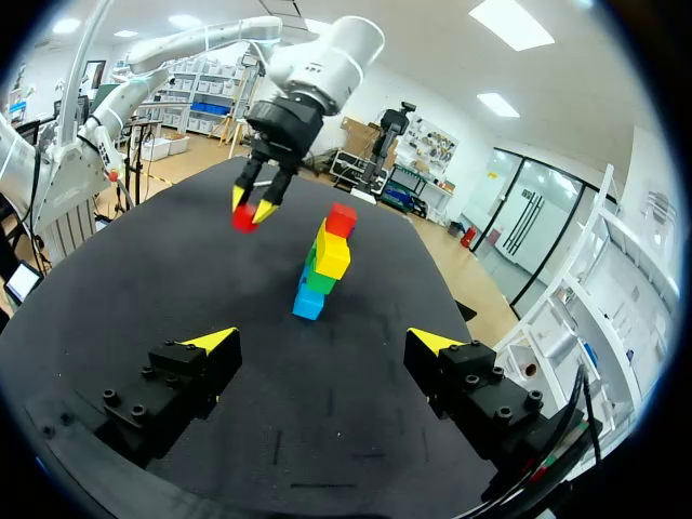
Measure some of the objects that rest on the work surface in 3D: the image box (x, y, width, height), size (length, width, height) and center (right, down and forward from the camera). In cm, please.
blue block: [293, 283, 31, 37]; [3.4, 2.0, 3.1]; [-4.6, 5.7, 27.2] cm

